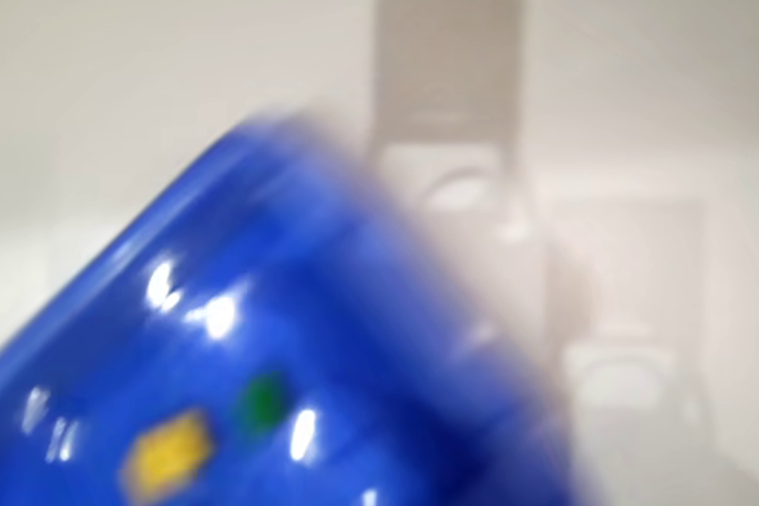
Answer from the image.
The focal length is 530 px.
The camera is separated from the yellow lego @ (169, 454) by 7.7 in.
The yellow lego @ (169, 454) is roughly 0.9 in across.
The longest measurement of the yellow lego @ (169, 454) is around 1.5 in.
